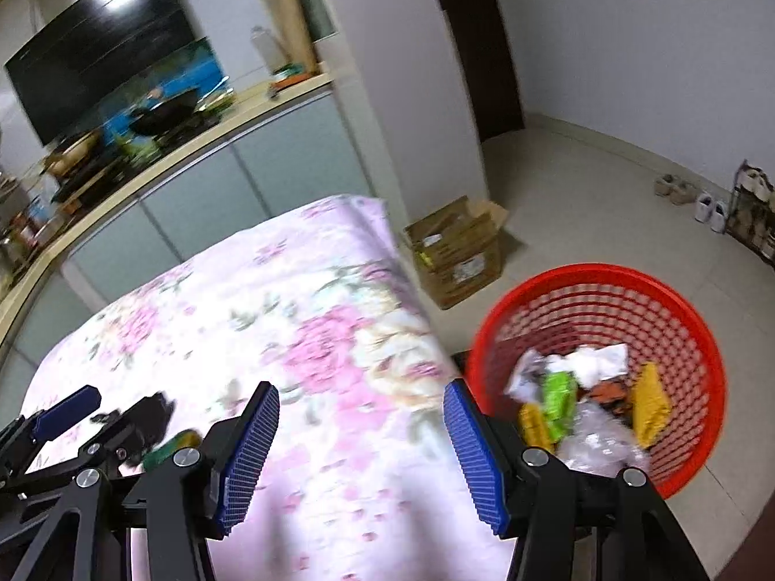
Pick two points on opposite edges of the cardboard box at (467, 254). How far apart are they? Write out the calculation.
Real size: about 30.1 cm
Edges: (442, 208), (484, 286)
Size in pixels = sqrt((484 - 442)^2 + (286 - 208)^2) = 89 px
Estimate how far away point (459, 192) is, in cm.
114.0
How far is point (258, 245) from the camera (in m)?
0.448
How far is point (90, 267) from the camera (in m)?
1.027
